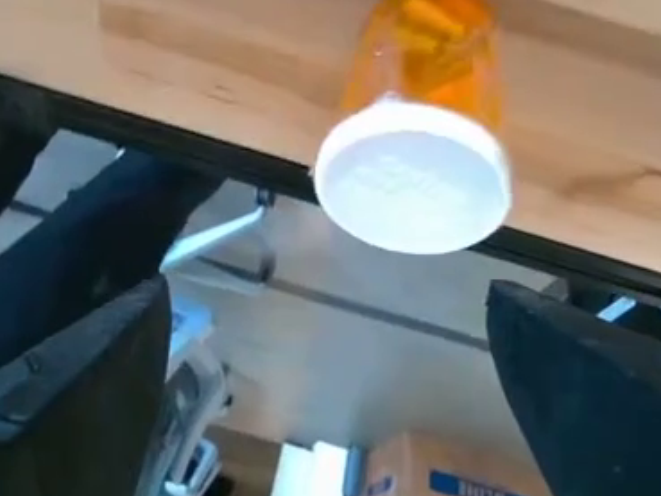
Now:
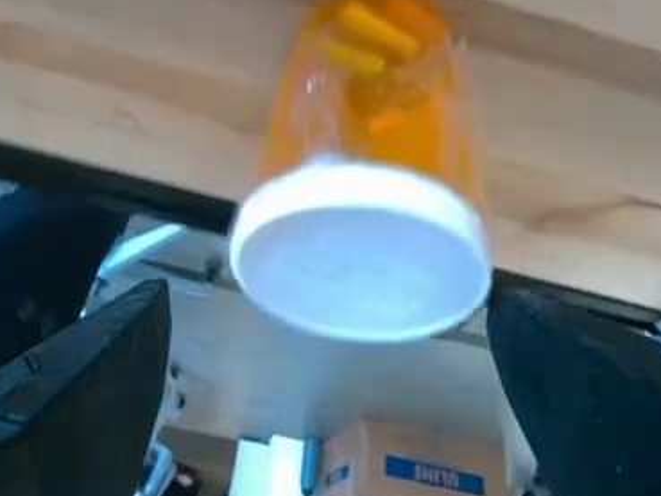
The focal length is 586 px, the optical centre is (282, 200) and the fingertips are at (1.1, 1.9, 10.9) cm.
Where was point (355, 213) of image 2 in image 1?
[409, 138]
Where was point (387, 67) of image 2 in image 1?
[440, 44]
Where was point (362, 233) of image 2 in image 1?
[414, 155]
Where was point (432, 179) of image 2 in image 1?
[469, 117]
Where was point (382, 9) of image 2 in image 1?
[437, 1]
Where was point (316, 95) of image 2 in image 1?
[382, 57]
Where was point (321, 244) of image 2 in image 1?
[384, 164]
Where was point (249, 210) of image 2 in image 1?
[330, 141]
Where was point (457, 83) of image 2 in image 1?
[495, 58]
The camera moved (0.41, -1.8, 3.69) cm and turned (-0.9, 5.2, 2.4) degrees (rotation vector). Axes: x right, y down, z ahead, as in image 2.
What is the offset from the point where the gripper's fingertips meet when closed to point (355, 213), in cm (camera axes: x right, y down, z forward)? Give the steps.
Same point in image 1: (409, 138)
Lens distortion: small
With the camera's turn undone = (409, 138) rotated by (0.9, -5.2, -2.4) degrees = (352, 126)
Disparity in y = 126 − 213 = -87 px
Pixels from centre = 126 − 200 = -74 px
Depth = (focal length × move down − pixels from centre × move ahead) ÷ disparity = (586 × (-1.8) − (-74) × 3.69) ÷ (-87) = (-1054.8 − (-273.06)) ÷ (-87) = -781.74 ÷ (-87) = 9.0 cm
Right of the camera = (x − centre x) × depth ÷ focal length = (355 − 282) × 9.0 ÷ 586 = 1.1 cm
Down from the camera = (y − centre y) × depth ÷ focal length = (213 − 200) × 9.0 ÷ 586 = 0.2 cm
From the fingertips = (right, down, depth) − fingertips = (1.1, 0.2, 9.0) − (1.1, 1.9, 10.9) = (0.0, -1.7, -1.9) cm
Between the fingers? no
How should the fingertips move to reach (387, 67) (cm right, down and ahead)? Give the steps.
Same point in image 1: (440, 44)
Lens distortion: small
With the camera's turn undone = (440, 44) rotated by (0.9, -5.2, -2.4) degrees = (378, 32)
Disparity in y = 32 − 67 = -35 px
Pixels from centre = 32 − 200 = -168 px
Depth = (focal length × move down − pixels from centre × move ahead) ÷ disparity = (586 × (-1.8) − (-168) × 3.69) ÷ (-35) = (-1054.8 − (-619.92)) ÷ (-35) = -434.88 ÷ (-35) = 12.4 cm
Right of the camera = (x − centre x) × depth ÷ focal length = (387 − 282) × 12.4 ÷ 586 = 2.2 cm
Down from the camera = (y − centre y) × depth ÷ focal length = (67 − 200) × 12.4 ÷ 586 = -2.8 cm
From the fingertips = (right, down, depth) − fingertips = (2.2, -2.8, 12.4) − (1.1, 1.9, 10.9) = (1.1, -4.7, 1.5) cm
Between the fingers? no
